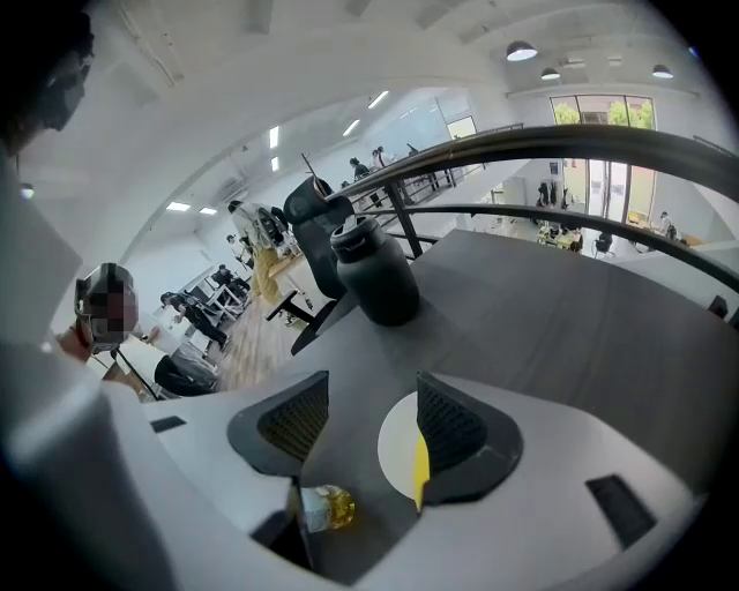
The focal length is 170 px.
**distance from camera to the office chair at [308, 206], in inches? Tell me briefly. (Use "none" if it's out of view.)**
From where the picture was taken, the office chair at [308, 206] is about 30.9 inches away.

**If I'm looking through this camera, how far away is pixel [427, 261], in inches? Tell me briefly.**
The z-distance from the camera to pixel [427, 261] is 20.1 inches.

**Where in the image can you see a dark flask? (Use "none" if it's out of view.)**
[375, 271]

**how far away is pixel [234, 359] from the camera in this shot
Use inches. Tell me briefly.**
Along the camera's viewing axis, pixel [234, 359] is 100.5 inches out.

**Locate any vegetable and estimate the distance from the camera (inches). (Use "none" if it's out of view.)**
none

